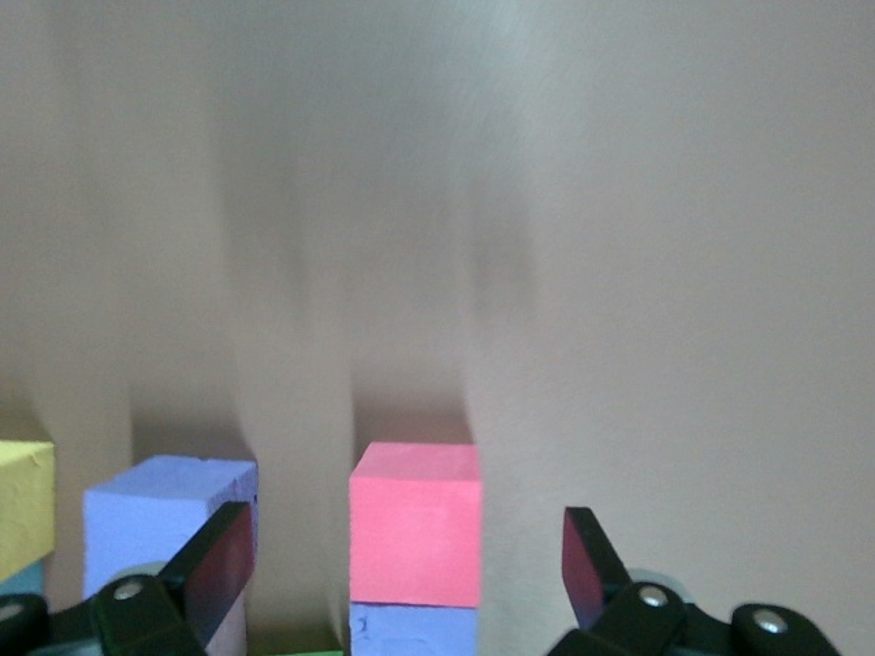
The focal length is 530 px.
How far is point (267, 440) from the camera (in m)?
0.299
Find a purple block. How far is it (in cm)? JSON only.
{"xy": [144, 513], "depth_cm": 24.2}
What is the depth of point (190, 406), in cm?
30.0
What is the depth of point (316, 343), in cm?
29.4
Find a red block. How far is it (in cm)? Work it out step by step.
Location: (414, 492)
Endpoints: (352, 523), (480, 526)
Apparent span = √((480 - 352)² + (526 - 523)²) = 128 px
Physical span ≈ 5.7 cm
Depth = focal length × physical span / apparent span = 530 × 5.7 / 128 = 23.6 cm
